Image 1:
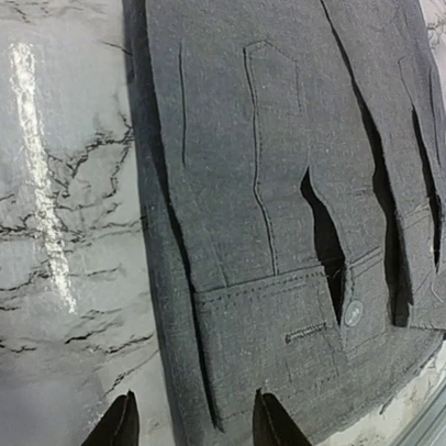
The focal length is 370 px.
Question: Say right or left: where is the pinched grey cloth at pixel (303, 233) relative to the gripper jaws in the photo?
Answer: right

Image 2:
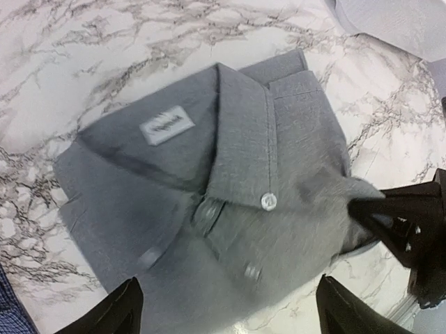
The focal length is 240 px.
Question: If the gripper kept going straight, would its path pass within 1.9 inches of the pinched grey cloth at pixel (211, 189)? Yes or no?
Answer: yes

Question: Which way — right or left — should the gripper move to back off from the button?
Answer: left

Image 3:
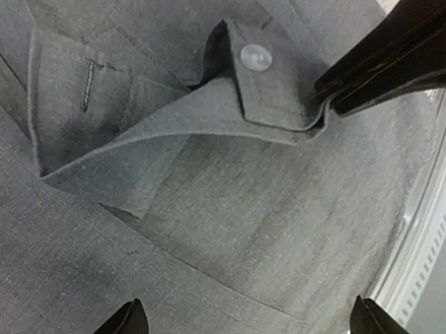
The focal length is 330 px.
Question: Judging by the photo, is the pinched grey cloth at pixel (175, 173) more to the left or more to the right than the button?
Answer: left

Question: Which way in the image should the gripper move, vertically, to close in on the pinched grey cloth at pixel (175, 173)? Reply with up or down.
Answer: up

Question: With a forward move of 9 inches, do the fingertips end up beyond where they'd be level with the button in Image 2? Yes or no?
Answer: yes

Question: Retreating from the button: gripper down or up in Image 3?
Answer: down

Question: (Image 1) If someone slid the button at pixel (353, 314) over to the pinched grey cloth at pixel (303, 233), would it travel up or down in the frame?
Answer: up

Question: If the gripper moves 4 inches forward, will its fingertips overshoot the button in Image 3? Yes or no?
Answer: yes

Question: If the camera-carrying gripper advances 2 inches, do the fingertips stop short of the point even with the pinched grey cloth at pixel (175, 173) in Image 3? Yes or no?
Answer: yes

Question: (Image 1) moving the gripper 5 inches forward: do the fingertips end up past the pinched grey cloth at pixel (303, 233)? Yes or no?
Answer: yes

